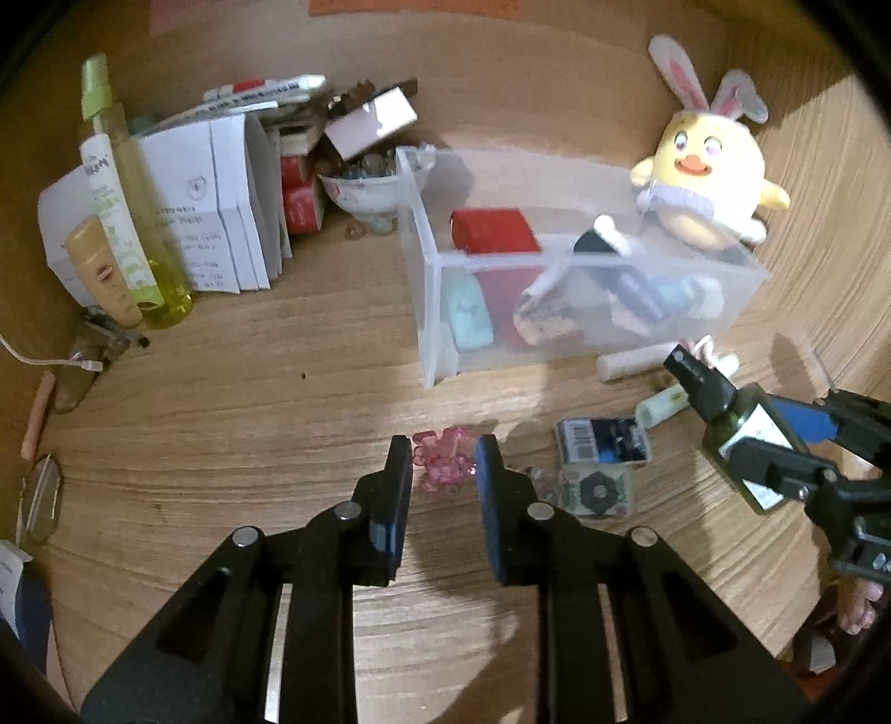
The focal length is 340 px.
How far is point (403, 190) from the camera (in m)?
0.188
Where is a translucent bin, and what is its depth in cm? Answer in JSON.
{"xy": [555, 302], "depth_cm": 15.3}
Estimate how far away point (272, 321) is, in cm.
20.6
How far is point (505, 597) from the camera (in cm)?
11.2
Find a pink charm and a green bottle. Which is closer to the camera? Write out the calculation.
Pink charm: pixel (446, 456), depth ≈ 14.7 cm
Green bottle: pixel (734, 416), depth ≈ 10.4 cm
Depths: 10.4 < 14.7
Closer to the camera: green bottle
